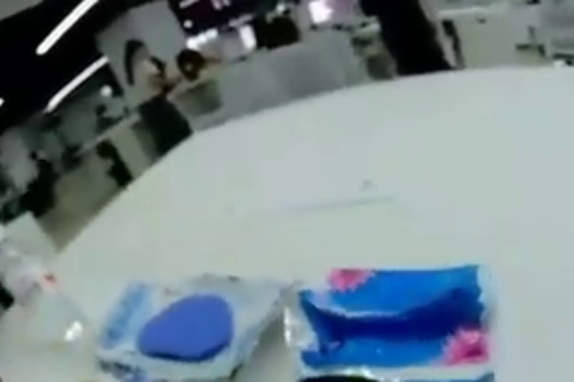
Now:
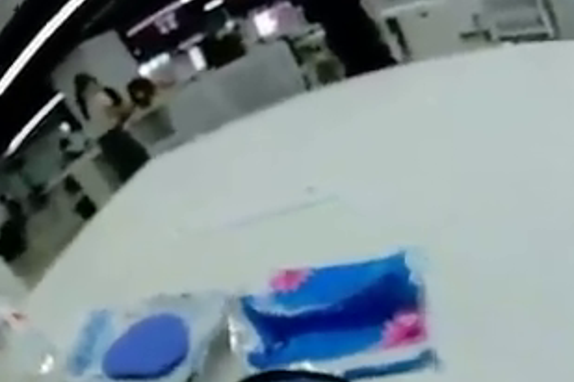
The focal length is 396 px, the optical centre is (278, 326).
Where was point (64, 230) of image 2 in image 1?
[97, 194]
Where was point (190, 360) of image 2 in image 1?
[235, 348]
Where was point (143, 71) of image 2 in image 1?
[191, 44]
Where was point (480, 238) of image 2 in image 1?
[542, 262]
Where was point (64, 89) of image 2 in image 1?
[109, 53]
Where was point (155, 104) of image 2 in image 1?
[202, 78]
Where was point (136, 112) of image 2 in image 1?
[182, 84]
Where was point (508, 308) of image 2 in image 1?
[566, 339]
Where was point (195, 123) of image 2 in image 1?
[242, 102]
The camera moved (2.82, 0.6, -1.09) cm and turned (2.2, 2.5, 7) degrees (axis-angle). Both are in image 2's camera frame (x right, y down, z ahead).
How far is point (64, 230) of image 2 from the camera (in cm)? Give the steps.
In image 1: (97, 194)
Lens distortion: too large to triangulate
Depth ≈ 427.6 cm
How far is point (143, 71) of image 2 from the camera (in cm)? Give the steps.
In image 1: (191, 44)
Lens distortion: too large to triangulate
Depth ≈ 307.4 cm
